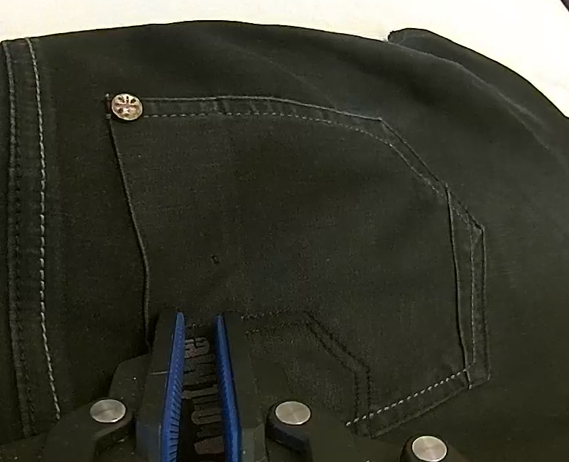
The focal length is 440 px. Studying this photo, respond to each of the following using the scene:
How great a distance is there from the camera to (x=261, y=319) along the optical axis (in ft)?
0.465

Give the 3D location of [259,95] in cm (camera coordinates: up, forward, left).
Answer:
(5.3, 17.0, 0.9)

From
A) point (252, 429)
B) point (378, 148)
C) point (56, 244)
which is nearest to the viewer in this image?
point (252, 429)

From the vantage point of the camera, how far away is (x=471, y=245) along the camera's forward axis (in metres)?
0.195

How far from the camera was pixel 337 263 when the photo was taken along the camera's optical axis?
0.537 feet

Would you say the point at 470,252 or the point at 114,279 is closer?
the point at 114,279

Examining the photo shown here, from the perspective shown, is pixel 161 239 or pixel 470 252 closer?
pixel 161 239

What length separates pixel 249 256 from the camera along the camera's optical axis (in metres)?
0.148

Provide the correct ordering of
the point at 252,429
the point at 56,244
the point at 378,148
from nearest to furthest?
1. the point at 252,429
2. the point at 56,244
3. the point at 378,148

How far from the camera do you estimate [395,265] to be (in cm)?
17.5

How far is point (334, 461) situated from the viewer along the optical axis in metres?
0.070

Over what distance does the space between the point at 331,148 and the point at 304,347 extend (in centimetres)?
7.7

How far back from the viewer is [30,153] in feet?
0.406

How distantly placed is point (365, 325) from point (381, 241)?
0.114 ft

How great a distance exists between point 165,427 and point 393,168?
14.6cm

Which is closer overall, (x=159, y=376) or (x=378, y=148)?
(x=159, y=376)

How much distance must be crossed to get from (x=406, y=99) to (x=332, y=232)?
0.096 metres

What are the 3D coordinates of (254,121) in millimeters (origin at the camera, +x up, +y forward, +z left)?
(41, 163, 11)

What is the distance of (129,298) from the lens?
125mm

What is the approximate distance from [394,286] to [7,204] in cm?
14.1

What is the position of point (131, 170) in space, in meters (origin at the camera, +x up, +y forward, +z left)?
(0.020, 0.140, 0.050)

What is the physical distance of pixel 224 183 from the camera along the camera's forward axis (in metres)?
0.151

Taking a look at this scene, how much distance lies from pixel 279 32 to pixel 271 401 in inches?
6.60
